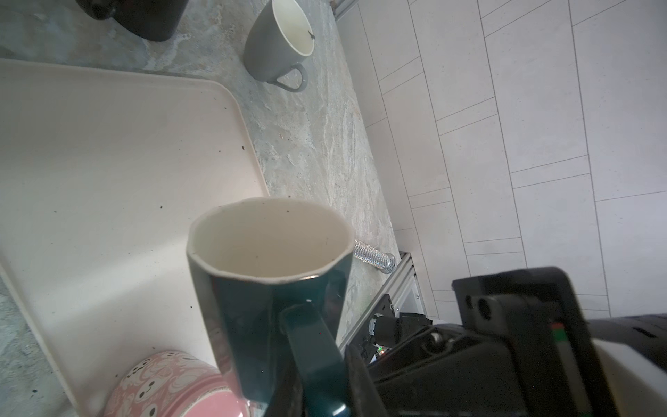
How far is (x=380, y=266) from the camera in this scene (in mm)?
579

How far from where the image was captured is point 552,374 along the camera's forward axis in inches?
3.01

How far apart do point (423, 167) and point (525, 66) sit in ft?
0.944

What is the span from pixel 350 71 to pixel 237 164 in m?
0.555

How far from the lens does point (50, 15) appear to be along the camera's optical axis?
0.748 feet

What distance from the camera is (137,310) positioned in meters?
0.244

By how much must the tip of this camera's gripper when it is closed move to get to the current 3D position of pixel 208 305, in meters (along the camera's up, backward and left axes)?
(0.017, -0.007, 0.048)

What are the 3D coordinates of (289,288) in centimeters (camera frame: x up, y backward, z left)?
(-2.4, -9.1, 1.3)

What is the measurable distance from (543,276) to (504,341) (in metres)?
0.027

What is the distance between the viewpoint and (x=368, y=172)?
2.155ft

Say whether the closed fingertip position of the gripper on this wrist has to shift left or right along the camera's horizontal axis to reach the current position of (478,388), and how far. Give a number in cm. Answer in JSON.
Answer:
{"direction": "right", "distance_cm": 5.5}

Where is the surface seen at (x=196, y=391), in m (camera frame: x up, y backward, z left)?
(-0.119, -0.174, 0.094)

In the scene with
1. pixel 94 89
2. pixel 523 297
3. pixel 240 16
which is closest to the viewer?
pixel 523 297

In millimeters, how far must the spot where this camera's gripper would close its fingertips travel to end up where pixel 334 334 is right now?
24

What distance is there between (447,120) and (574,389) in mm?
675

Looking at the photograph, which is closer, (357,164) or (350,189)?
(350,189)

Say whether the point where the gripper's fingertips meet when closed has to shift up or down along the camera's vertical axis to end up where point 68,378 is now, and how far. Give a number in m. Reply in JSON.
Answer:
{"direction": "down", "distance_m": 0.077}

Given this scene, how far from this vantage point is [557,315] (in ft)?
0.268

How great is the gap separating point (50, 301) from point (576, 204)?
0.893 metres

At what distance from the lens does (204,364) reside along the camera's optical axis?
21.8 cm

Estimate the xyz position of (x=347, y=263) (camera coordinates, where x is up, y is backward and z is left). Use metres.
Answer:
(-0.018, -0.109, -0.012)

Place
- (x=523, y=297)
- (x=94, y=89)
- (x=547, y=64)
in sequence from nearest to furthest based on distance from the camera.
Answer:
(x=523, y=297) < (x=94, y=89) < (x=547, y=64)

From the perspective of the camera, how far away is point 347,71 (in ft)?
2.121

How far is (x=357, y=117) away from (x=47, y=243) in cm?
63.9

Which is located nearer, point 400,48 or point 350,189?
point 350,189

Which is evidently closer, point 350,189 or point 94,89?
point 94,89

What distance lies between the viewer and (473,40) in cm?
54.2
